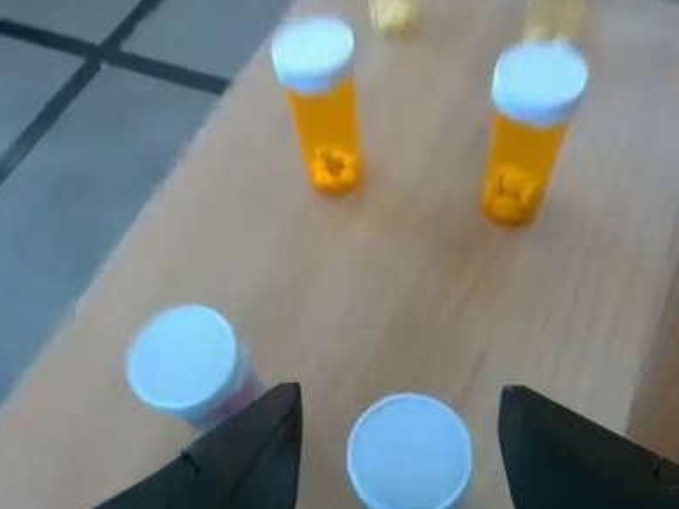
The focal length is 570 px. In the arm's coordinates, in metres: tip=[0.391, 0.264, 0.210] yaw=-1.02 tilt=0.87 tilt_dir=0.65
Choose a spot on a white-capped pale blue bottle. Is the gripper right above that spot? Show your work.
White-capped pale blue bottle: pixel (407, 465)
Spot straight below the gripper: (414, 430)
Gap right in the picture ~ -0.002 m
Gap up in the picture ~ -0.007 m
Picture right, in the arm's axes = (cos(yaw), sin(yaw)) = (cos(-1.02), sin(-1.02)) = (0.523, -0.852)
Picture up, in the arm's axes = (-sin(yaw), cos(yaw)) = (0.852, 0.523)
Move = gap right * picture right + gap up * picture up = -0.002 * (0.523, -0.852) + (-0.007) * (0.852, 0.523) = (-0.007, -0.002) m
Target = tip + move = (0.391, 0.264) + (-0.007, -0.002) = (0.384, 0.262) m
Length of the move = sqrt((-0.007)**2 + (-0.002)**2) = 0.007 m
Lined up (within 0.02 m)? 0.007 < 0.02, so yes
